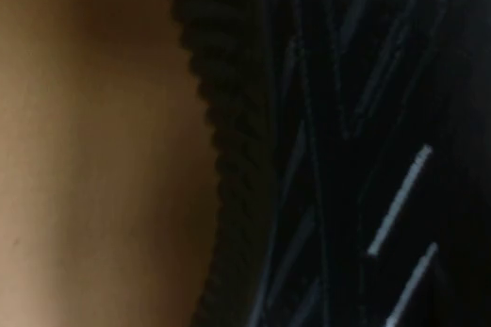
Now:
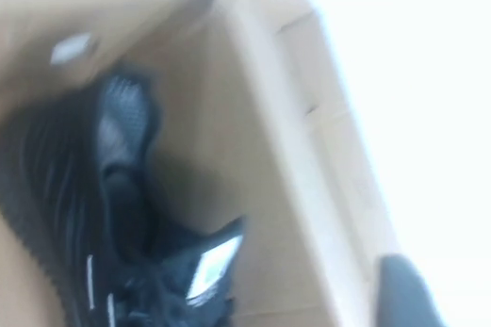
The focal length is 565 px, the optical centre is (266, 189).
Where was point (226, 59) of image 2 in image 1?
out of view
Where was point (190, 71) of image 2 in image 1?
out of view
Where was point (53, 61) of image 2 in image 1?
out of view
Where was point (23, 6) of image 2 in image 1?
out of view
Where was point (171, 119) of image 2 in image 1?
out of view
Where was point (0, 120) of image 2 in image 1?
out of view
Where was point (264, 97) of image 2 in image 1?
out of view
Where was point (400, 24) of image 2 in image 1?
out of view
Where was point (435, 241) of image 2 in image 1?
out of view
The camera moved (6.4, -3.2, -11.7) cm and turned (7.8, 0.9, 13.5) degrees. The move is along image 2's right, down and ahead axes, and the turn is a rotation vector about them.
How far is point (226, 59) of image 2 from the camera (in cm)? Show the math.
In image 1: out of view, so can't triangulate
Depth by eye ~ 29.8 cm
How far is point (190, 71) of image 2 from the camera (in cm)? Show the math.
In image 1: out of view, so can't triangulate
Depth by eye ~ 31.6 cm
